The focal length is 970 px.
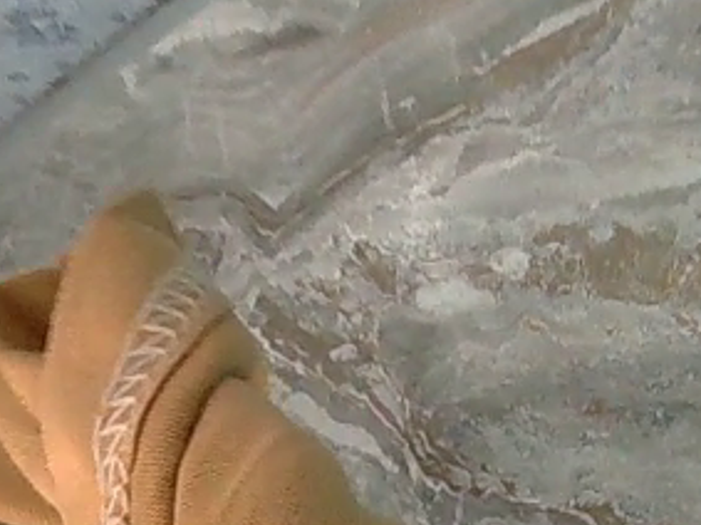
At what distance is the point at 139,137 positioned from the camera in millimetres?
548

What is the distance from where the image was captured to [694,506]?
0.333m

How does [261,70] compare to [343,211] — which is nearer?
[343,211]

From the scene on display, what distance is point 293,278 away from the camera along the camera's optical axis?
462 mm

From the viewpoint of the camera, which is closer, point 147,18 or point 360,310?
point 360,310

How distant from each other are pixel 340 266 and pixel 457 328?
6.9 centimetres

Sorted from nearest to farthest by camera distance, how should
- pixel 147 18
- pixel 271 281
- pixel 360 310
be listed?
pixel 360 310, pixel 271 281, pixel 147 18

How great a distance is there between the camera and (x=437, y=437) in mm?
403

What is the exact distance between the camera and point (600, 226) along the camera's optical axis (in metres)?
0.362

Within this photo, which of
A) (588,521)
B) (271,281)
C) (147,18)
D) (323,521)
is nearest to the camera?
(323,521)

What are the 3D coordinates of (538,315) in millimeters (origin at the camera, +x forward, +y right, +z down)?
(376, 71, 20)

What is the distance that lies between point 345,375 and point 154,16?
9.72 inches

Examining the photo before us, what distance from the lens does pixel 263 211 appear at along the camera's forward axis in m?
0.478

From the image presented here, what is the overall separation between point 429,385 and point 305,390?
70mm

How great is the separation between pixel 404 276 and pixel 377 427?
2.64 inches

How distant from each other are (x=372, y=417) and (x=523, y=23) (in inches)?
6.95

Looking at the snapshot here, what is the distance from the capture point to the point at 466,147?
1.320ft

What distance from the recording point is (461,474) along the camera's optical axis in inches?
15.48

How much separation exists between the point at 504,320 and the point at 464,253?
33 millimetres

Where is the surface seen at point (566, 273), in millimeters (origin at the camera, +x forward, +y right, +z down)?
(370, 80, 4)

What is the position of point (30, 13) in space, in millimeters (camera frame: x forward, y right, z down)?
(548, -185, -144)

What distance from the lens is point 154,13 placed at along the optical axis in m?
0.550
